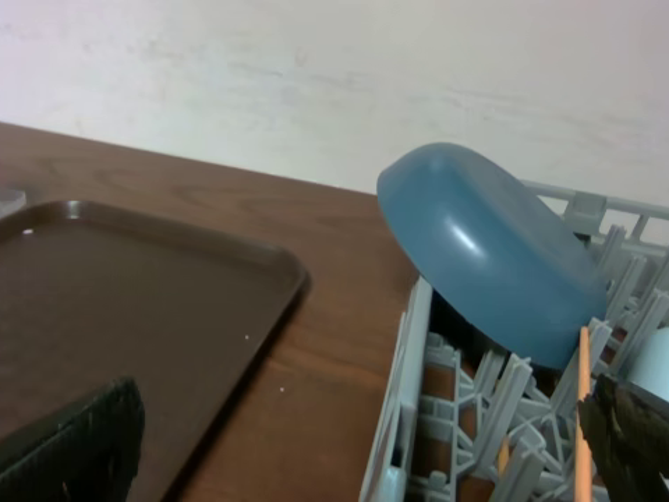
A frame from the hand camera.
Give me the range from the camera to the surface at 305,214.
about 56.0 cm
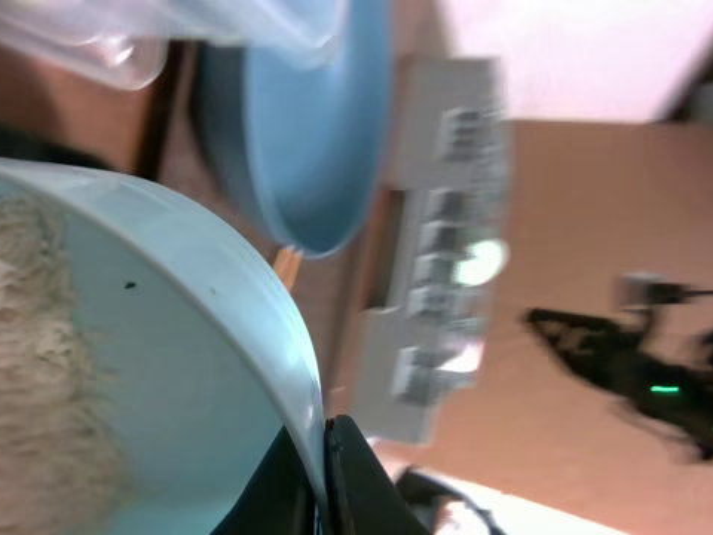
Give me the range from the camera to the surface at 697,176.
about 98.2 cm
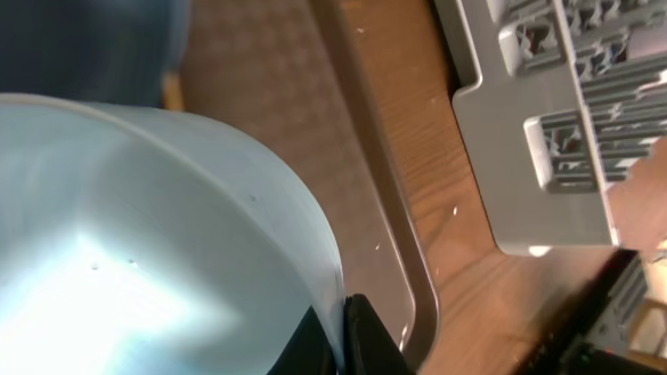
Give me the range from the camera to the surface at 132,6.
about 17.6 cm
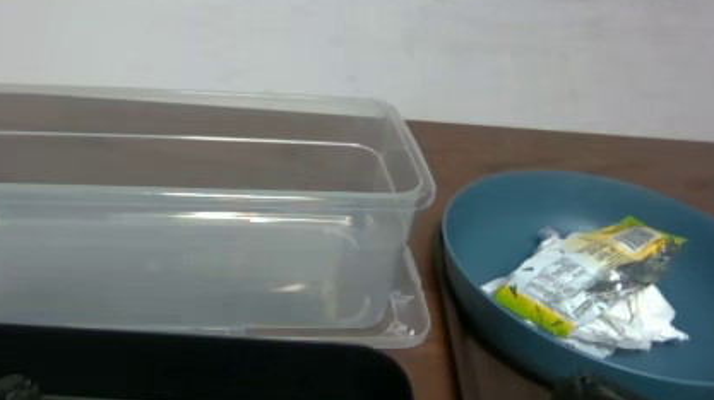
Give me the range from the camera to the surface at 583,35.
about 58.3 cm
